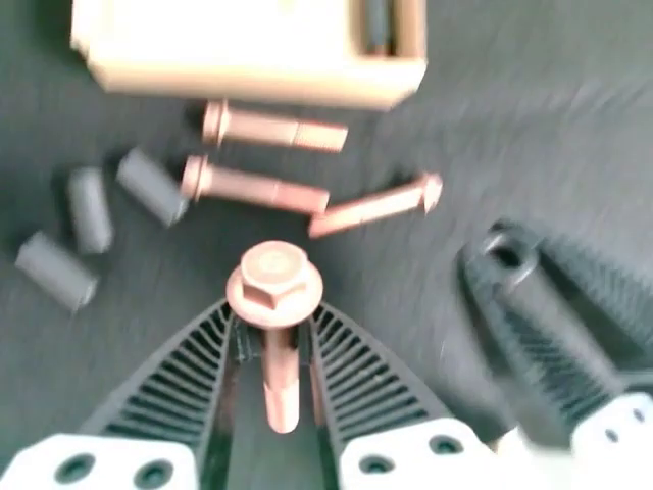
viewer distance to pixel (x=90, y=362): 0.23 meters.
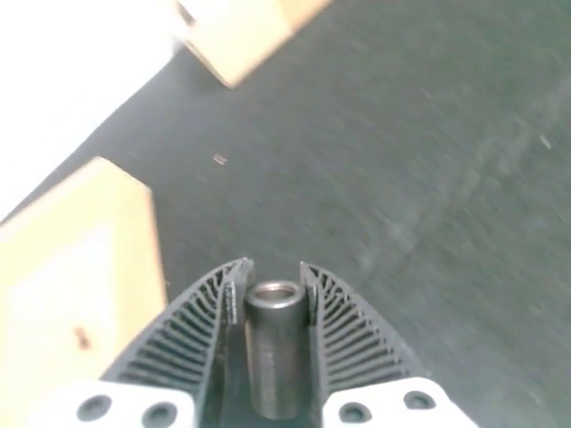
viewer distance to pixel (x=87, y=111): 0.37 meters.
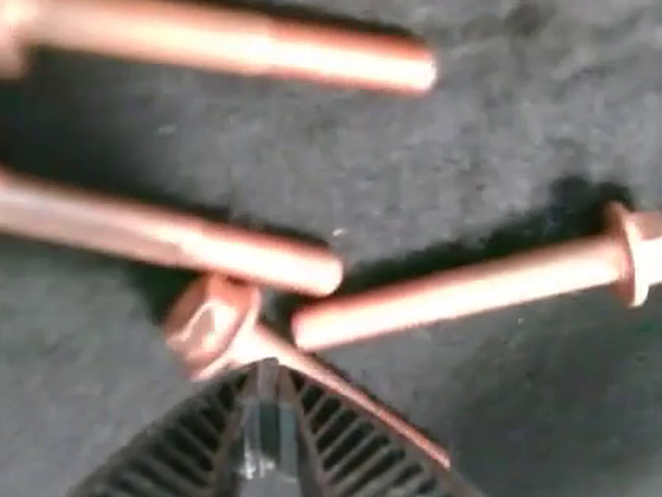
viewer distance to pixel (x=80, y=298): 0.15 meters.
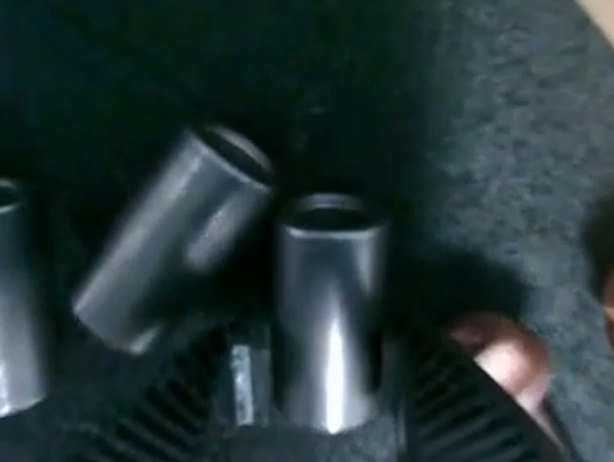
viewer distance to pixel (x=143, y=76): 0.12 meters.
